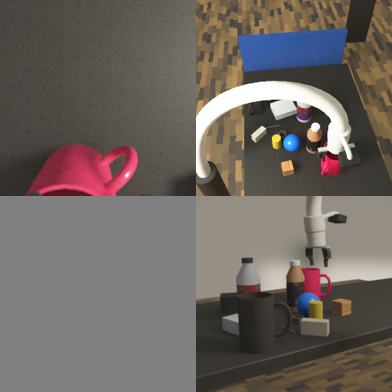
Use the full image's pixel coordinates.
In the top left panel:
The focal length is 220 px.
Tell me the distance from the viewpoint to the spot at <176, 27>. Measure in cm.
about 25.8 cm
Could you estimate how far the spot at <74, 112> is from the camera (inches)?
about 10.1 in
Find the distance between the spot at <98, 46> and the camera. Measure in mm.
about 256 mm
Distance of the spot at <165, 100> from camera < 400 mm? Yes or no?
yes
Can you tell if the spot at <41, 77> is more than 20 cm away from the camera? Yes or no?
yes
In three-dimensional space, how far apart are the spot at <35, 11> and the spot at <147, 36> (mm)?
about 127 mm
